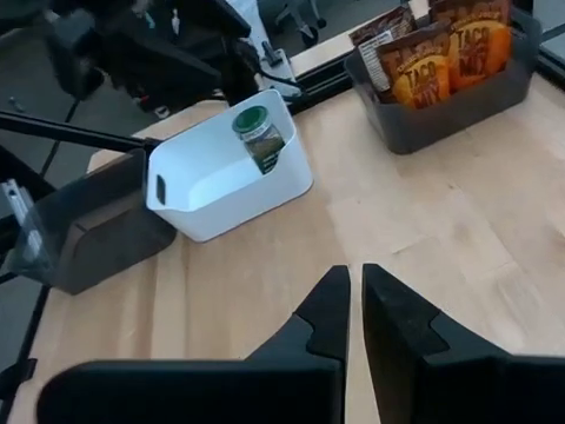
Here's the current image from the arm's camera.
Depth to the surface at (207, 315), please. 425mm
Relative to the camera, is the surface at (220, 169) nearer than the surface at (460, 158)? nope
If you measured straight from the surface at (25, 365) to the surface at (323, 22) with a ruler, what would you get? 2836mm
